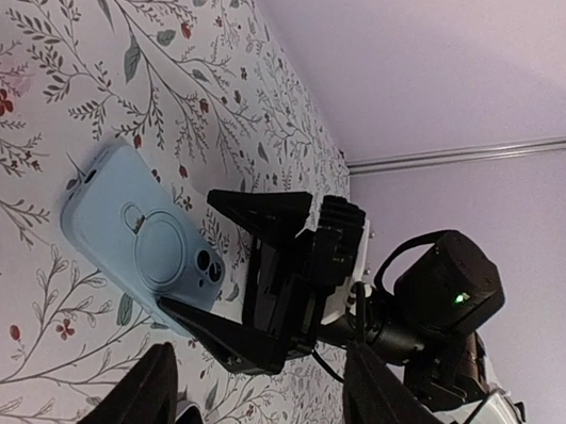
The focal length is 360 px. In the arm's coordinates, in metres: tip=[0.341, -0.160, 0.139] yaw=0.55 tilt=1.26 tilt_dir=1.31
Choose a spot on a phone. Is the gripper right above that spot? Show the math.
Phone: pixel (120, 219)
Spot straight below the gripper: (16, 310)
Offset right in the picture: about 0.061 m
Offset up in the picture: about 0.057 m
Picture right, in the arm's axes = (cos(yaw), sin(yaw)) = (cos(0.55), sin(0.55)) = (0.853, 0.523)
Picture up, in the arm's axes = (-sin(yaw), cos(yaw)) = (-0.523, 0.853)
Move = offset right * picture right + offset up * picture up = 0.061 * (0.853, 0.523) + 0.057 * (-0.523, 0.853) = (0.022, 0.081) m
Goal = tip + move = (0.341, -0.160) + (0.022, 0.081) = (0.363, -0.079) m
Distance to move = sqrt(0.022^2 + 0.081^2) = 0.084 m
Lined up (within 0.02 m)? 0.084 >= 0.02, so no
